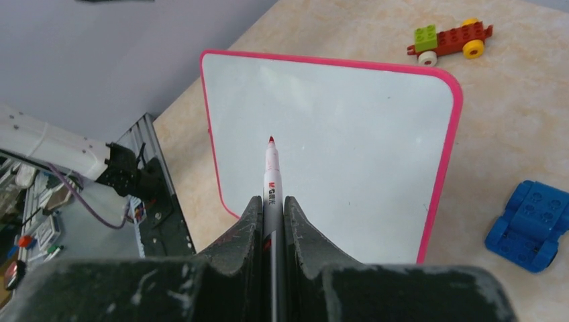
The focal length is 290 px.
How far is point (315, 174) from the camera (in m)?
0.32
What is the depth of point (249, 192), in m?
0.43
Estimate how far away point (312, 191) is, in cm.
33.2
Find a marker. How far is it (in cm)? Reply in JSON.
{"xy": [273, 221], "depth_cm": 10.6}
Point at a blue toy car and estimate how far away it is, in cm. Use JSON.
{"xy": [528, 229], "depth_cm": 30.7}
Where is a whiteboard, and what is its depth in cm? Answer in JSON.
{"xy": [358, 117], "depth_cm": 26.5}
